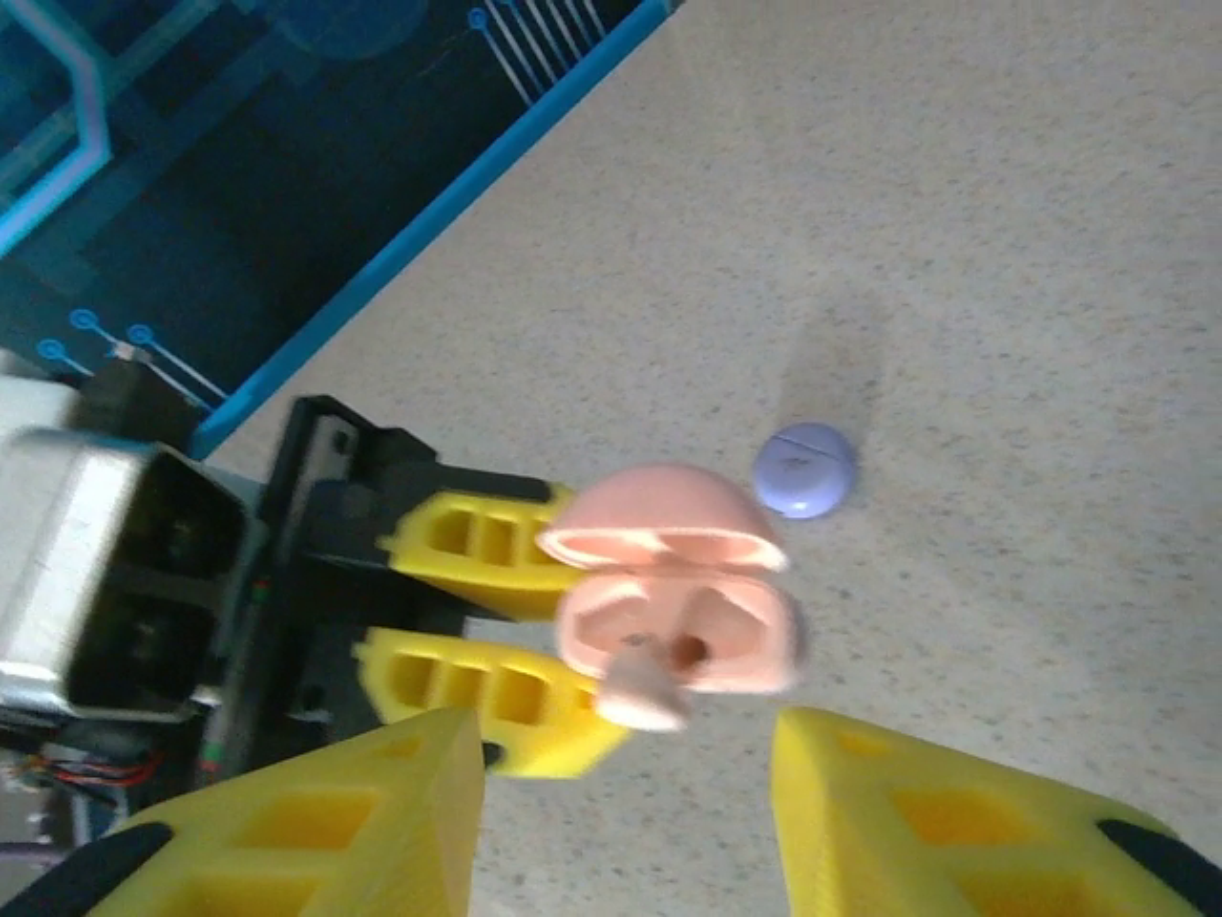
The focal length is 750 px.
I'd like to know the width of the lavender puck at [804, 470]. 5 cm
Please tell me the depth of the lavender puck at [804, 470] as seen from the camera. 35 cm
